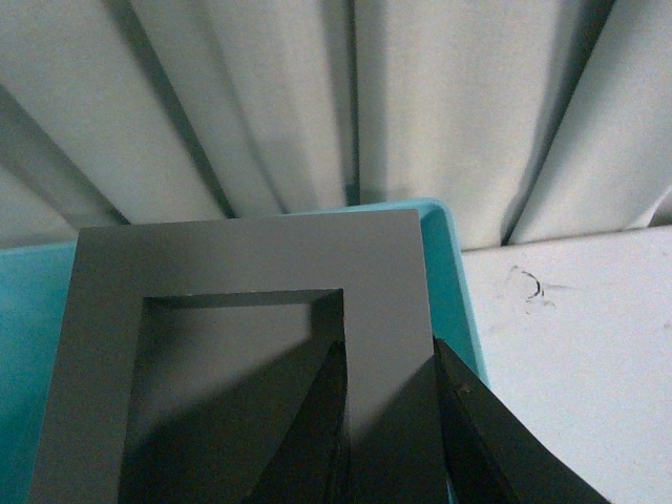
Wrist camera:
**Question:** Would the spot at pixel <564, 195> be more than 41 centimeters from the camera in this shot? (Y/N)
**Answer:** N

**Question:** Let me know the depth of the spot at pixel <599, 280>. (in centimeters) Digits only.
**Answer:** 30.8

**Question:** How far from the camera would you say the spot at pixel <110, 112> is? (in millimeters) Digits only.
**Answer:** 203

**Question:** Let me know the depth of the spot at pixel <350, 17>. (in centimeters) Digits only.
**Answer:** 18.2

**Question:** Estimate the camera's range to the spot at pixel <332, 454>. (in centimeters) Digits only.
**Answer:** 6.7

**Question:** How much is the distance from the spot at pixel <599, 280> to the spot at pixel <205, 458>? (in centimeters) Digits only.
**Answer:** 31.0

